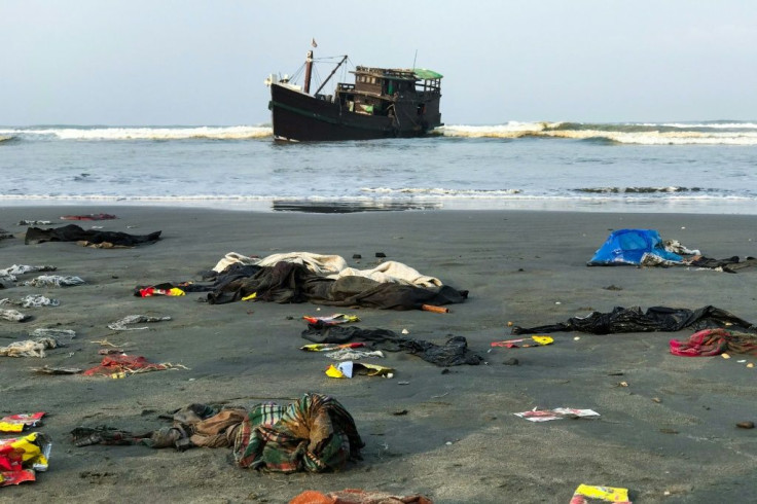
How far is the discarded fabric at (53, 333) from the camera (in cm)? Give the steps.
Opposite edges: (31, 332), (76, 333)
Physical span ≈ 35.2 cm
Apparent span = √((76 - 31)² + (333 - 332)²) = 45 px
Focal length ≈ 880 px
Depth = focal length × physical span / apparent span = 880 × 35.2 / 45 = 688.4 cm
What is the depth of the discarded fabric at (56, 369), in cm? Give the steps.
Opposite edges: (30, 369), (82, 372)
Physical span ≈ 33.9 cm
Apparent span = √((82 - 30)² + (372 - 369)²) = 52 px
Depth = focal length × physical span / apparent span = 880 × 33.9 / 52 = 573.7 cm
